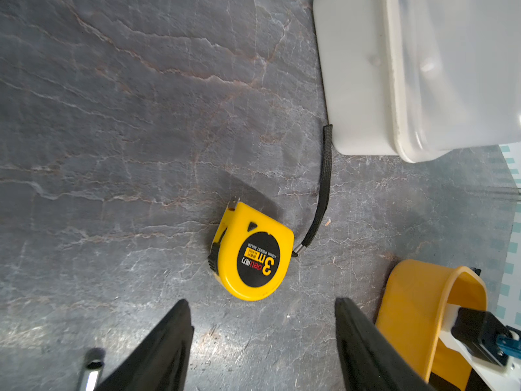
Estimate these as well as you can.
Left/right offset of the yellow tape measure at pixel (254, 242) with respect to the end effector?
4 millimetres to the left.

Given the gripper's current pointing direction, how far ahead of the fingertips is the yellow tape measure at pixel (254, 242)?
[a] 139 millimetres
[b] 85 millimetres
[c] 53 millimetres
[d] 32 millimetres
[c]

